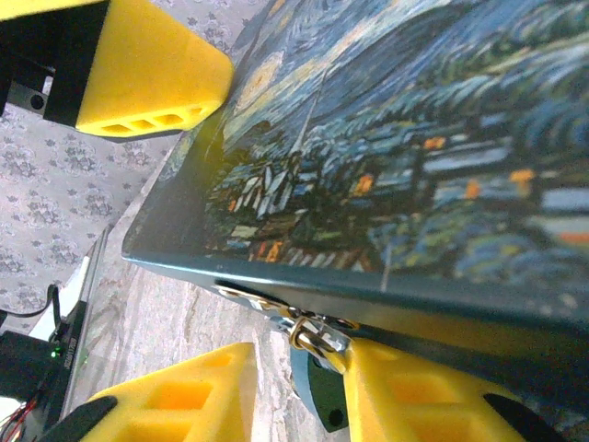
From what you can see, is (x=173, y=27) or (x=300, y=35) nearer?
(x=300, y=35)

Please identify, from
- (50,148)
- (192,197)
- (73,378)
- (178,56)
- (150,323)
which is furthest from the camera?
(50,148)

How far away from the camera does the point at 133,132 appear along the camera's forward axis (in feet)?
0.481

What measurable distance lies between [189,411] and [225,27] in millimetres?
639

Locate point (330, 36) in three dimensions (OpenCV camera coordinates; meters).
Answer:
(0.009, -0.045, 0.087)

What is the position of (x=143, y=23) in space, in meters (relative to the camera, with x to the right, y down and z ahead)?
(-0.055, -0.072, 0.129)

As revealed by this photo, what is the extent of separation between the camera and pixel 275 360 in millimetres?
154

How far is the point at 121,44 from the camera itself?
131 mm

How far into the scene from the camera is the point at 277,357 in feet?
0.507

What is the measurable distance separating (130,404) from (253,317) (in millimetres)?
121

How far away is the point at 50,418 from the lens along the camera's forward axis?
12.74 inches

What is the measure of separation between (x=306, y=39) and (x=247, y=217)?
0.190 ft

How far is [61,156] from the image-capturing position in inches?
22.95

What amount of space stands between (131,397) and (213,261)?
1.11 inches

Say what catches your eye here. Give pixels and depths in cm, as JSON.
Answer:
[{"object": "padlock", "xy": [320, 401], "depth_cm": 11.0}]

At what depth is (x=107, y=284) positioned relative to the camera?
0.436 metres

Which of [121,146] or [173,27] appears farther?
[121,146]

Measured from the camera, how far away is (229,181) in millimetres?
86
